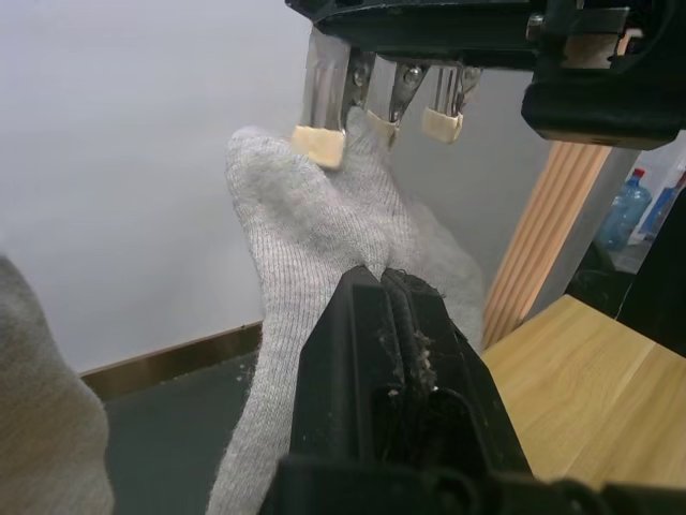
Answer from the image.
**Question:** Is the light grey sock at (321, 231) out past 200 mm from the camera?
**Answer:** no

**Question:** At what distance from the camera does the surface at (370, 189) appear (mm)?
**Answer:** 125 mm

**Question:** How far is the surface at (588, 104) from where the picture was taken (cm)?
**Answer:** 7.6 cm

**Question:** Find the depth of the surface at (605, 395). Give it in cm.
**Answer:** 35.0 cm

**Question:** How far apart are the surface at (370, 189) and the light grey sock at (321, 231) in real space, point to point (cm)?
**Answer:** 2.6 cm

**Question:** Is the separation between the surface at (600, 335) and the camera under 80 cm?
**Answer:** yes

